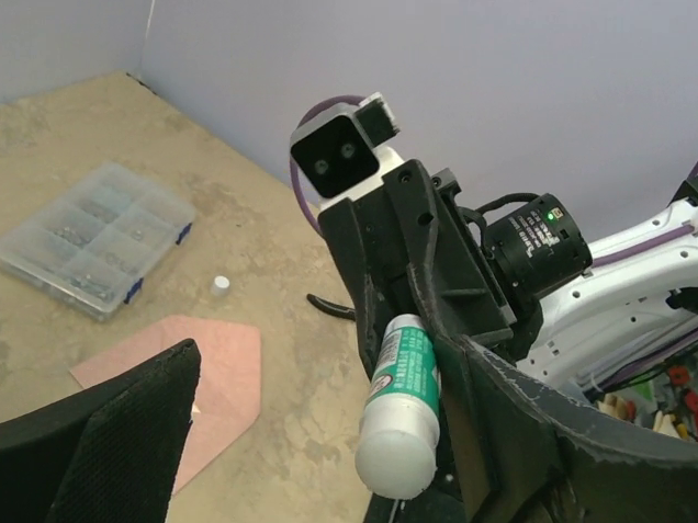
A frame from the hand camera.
How far does the surface at (318,271) lie from the point of view of this shot? A rough figure will do.
Answer: Roughly 0.75 m.
Say whether the surface at (199,493) is located less than 0.28 m from the camera that shot this. (Y/N)
Answer: N
What distance separates the surface at (642,136) from the camera? A rough figure will do.
Answer: I'd estimate 0.65 m.
